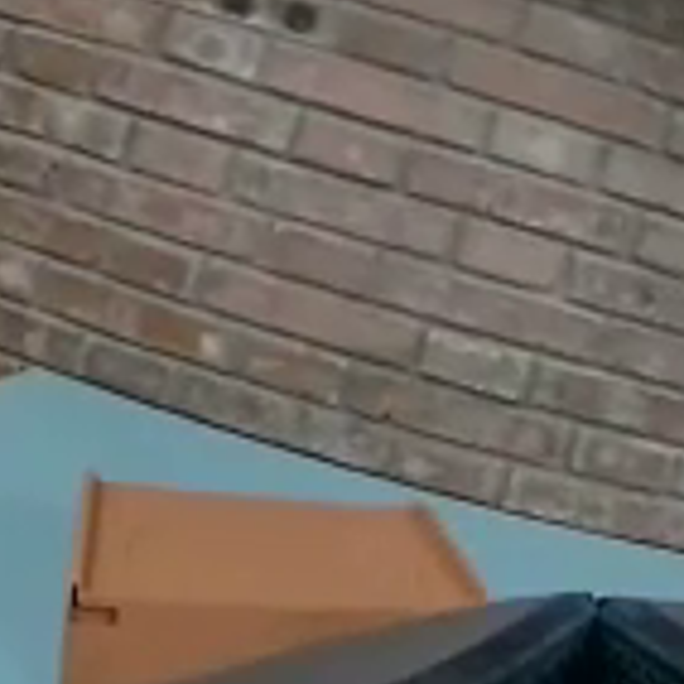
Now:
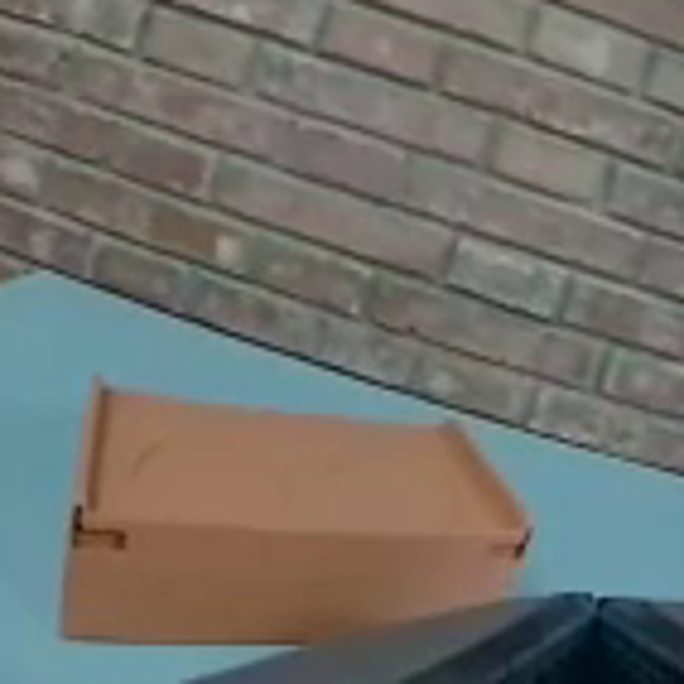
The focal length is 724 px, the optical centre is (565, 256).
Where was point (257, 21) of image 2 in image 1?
[234, 131]
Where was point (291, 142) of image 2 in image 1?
[269, 243]
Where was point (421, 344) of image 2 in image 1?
[396, 430]
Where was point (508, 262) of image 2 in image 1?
[476, 349]
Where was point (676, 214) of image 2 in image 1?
[634, 297]
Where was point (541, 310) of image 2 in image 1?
[509, 394]
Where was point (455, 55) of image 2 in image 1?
[419, 158]
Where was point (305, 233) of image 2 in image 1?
[285, 328]
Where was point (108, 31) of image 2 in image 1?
[95, 142]
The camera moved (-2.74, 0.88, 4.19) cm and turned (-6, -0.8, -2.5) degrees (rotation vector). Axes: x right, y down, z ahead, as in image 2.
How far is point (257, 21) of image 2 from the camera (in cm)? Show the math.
Match in image 1: (234, 131)
Lens distortion: too large to triangulate
Depth ≈ 63.6 cm
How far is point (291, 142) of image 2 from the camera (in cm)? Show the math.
Match in image 1: (269, 243)
Lens distortion: too large to triangulate
Depth ≈ 65.6 cm
